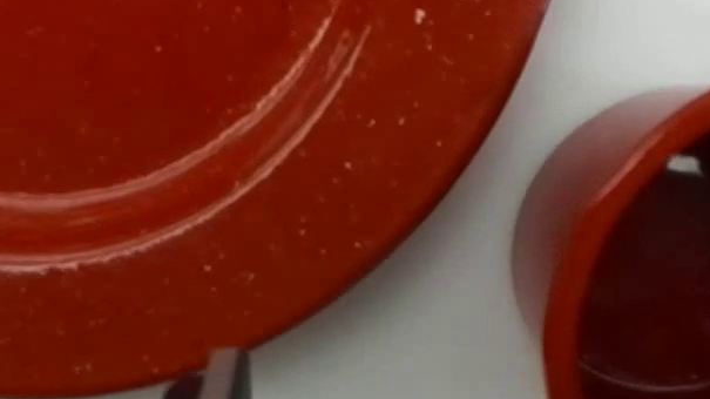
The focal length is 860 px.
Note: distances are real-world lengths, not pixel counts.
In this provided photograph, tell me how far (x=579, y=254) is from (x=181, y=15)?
12.2 cm

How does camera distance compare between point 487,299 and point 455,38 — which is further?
point 487,299

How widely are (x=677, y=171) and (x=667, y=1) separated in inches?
1.62

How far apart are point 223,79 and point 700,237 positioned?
0.127 m

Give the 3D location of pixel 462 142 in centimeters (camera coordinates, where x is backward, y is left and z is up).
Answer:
(-20.7, -2.5, 1.3)

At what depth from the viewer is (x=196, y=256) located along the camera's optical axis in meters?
0.219

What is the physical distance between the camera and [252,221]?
21.7 centimetres

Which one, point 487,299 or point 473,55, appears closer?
point 473,55

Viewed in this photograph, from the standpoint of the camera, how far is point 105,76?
22.1cm

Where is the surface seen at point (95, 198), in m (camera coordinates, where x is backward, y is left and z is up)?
(-0.225, 0.068, 0.000)

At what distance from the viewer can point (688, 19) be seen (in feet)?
0.718

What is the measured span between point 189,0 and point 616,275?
0.420 feet

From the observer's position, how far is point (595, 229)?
146 mm

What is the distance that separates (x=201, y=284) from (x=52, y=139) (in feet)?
0.179

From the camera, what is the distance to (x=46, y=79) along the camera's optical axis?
8.74 inches

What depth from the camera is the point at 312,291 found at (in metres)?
0.214

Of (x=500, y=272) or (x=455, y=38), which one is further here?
(x=500, y=272)

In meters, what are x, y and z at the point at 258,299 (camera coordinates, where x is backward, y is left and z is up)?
(-0.217, 0.025, -0.026)

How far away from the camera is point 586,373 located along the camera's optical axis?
0.225 m

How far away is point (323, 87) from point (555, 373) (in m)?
0.099

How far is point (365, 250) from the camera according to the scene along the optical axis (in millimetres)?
212
